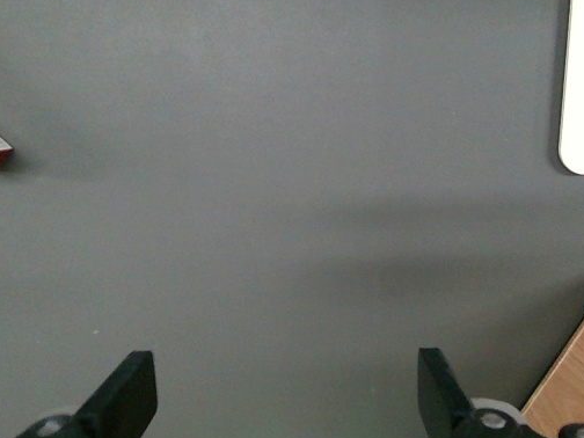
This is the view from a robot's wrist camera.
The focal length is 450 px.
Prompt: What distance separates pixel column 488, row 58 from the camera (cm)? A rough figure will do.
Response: I'd say 50 centimeters.

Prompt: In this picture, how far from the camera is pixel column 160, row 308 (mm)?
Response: It's roughly 611 millimeters from the lens.

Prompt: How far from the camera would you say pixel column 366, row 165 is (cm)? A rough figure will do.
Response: 54 centimeters, roughly.

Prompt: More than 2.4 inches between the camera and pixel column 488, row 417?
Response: yes

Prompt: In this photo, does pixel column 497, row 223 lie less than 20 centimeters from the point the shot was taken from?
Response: no

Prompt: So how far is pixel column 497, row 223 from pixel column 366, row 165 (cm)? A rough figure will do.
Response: Close to 18 centimeters.

